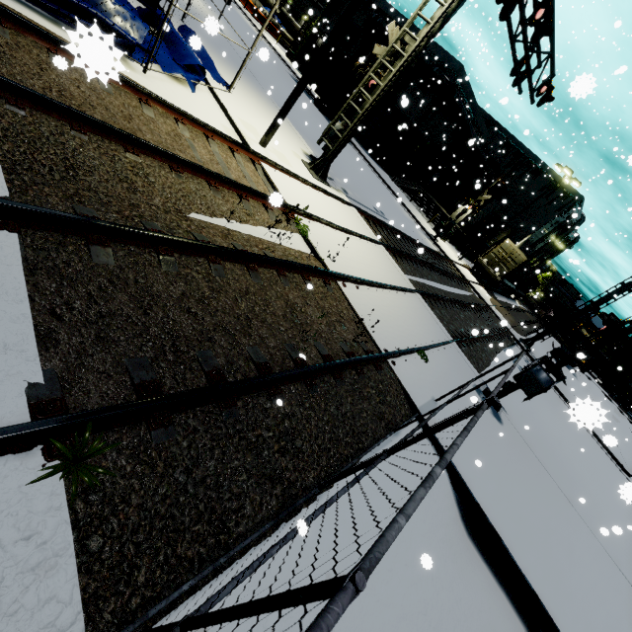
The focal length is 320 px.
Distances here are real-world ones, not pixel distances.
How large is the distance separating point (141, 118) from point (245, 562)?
7.05 m

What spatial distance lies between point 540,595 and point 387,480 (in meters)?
3.29

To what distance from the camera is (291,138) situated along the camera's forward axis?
13.2 meters

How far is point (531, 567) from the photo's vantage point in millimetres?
5270

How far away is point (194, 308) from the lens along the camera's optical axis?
3.79m

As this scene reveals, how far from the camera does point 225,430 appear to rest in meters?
3.07

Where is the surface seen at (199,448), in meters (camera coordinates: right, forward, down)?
(-1.02, 2.79, 1.17)

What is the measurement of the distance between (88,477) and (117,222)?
2920mm

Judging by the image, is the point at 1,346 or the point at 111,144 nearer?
the point at 1,346

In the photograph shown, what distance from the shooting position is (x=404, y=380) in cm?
633

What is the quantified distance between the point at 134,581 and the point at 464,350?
37.4 ft

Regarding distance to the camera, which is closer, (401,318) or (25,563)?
(25,563)

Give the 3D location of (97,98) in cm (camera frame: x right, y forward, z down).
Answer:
(-360, 521, -359)

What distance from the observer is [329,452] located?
3924mm

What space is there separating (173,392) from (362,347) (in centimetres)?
386

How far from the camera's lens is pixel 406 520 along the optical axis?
3.58 ft

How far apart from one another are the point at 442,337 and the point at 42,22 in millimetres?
11744

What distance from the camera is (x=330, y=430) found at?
13.6ft

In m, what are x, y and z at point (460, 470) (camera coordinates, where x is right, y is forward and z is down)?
(2.58, 5.64, 2.76)

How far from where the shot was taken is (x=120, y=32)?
695 cm

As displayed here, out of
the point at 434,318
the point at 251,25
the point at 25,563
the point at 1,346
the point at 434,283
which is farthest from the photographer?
the point at 251,25

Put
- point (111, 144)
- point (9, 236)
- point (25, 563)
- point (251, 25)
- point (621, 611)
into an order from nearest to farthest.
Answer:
point (25, 563), point (9, 236), point (111, 144), point (621, 611), point (251, 25)

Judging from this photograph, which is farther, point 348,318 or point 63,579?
point 348,318
